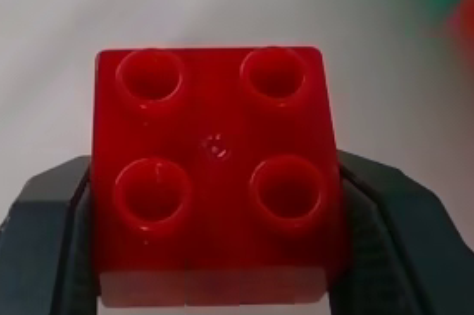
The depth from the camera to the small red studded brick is 8 centimetres.
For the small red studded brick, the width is 3 centimetres.
